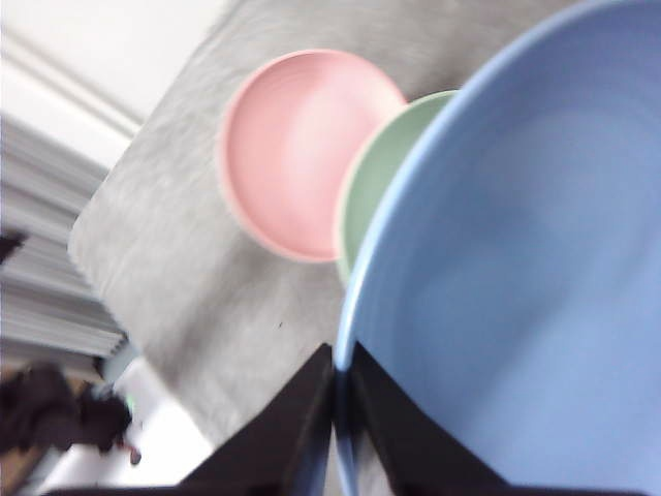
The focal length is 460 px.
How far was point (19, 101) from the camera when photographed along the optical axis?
1.290 m

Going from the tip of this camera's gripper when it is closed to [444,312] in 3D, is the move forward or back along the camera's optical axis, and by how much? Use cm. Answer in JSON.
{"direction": "forward", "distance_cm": 1.8}

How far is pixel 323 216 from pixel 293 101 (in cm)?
11.6

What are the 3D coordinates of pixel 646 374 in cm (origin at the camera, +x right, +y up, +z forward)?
(10.9, -4.5, 16.5)

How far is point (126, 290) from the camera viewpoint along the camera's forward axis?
682mm

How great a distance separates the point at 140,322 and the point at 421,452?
2.098 feet

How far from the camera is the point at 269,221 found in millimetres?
452

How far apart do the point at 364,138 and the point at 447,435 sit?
0.420 m

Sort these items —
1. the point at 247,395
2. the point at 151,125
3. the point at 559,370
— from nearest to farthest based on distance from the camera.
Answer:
the point at 559,370 < the point at 247,395 < the point at 151,125

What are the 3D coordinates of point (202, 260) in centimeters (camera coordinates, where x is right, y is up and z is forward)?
(-18.2, -1.9, 62.6)

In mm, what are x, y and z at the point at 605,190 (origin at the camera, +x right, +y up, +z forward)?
(87, 18, 152)

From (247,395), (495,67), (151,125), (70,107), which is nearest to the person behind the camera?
(495,67)

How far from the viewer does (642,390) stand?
0.165 metres

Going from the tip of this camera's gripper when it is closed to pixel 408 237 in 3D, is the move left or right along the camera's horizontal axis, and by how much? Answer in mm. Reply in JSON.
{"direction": "right", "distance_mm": 18}

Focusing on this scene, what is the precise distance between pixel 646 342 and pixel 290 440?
0.145 metres

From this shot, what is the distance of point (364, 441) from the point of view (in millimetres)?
94

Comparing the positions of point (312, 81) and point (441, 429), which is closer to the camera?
point (441, 429)

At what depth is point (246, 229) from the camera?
60.6cm

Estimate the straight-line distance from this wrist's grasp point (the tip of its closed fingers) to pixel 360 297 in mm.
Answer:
28

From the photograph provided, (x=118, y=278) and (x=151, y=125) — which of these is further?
(x=151, y=125)

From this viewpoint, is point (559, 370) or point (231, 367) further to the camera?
point (231, 367)

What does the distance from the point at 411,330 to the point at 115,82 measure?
1512 millimetres

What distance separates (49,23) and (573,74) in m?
1.445

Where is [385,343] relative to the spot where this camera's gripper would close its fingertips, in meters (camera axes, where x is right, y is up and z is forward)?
(0.012, 0.003, 0.007)

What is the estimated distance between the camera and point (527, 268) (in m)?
0.148

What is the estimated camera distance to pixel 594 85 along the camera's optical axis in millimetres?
134

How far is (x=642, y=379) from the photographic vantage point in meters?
0.165
